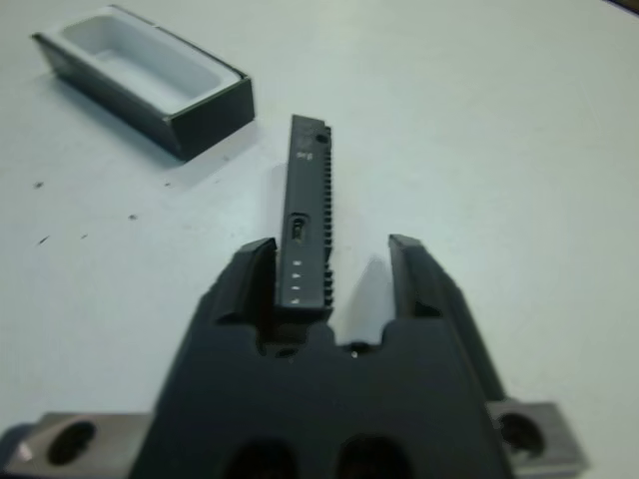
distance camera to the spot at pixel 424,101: 19cm
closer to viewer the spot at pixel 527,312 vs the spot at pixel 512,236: the spot at pixel 527,312
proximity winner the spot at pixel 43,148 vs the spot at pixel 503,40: the spot at pixel 43,148
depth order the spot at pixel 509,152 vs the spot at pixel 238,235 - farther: the spot at pixel 509,152
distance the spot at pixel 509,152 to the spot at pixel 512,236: 6cm
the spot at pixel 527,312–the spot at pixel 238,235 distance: 12cm
